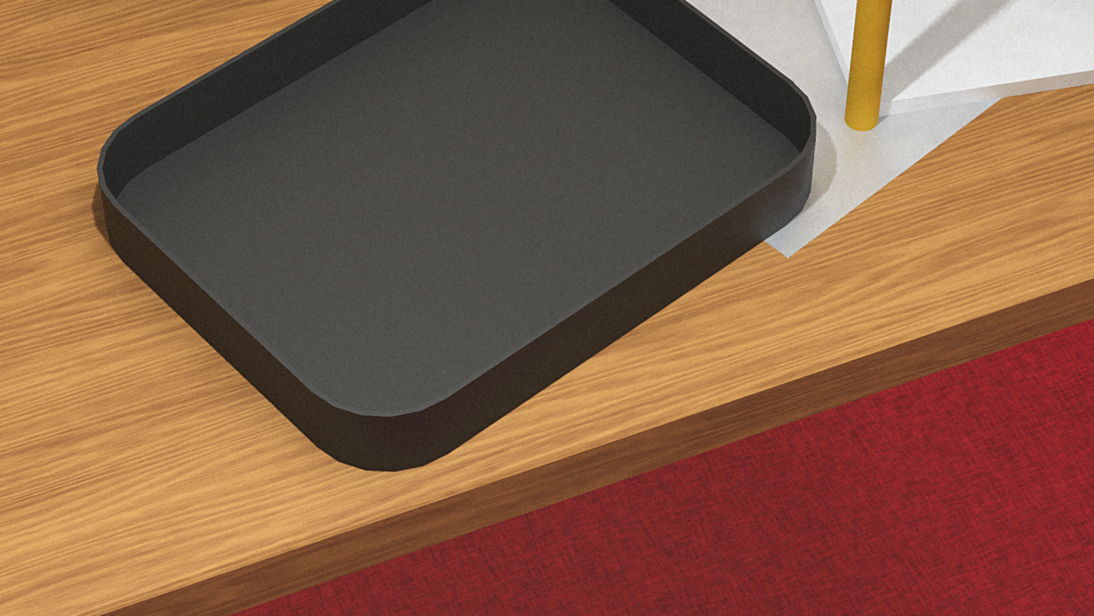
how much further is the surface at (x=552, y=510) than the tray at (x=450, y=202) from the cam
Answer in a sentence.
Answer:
The range offset of the surface at (x=552, y=510) beyond the tray at (x=450, y=202) is 106 cm.
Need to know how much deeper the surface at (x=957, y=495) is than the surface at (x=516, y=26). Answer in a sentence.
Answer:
Along the optical axis, the surface at (x=957, y=495) lies beyond the surface at (x=516, y=26) by 100 cm.
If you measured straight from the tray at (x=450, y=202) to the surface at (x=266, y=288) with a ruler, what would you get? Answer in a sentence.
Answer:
The vector from the tray at (x=450, y=202) to the surface at (x=266, y=288) has a length of 8 cm.
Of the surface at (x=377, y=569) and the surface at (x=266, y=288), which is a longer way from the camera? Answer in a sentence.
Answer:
Comparing the surface at (x=377, y=569) with the surface at (x=266, y=288), the object at greater depth is the surface at (x=377, y=569).
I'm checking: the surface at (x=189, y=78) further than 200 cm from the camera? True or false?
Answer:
False
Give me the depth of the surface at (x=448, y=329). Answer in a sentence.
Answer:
Along the camera's viewing axis, the surface at (x=448, y=329) is 112 cm out.
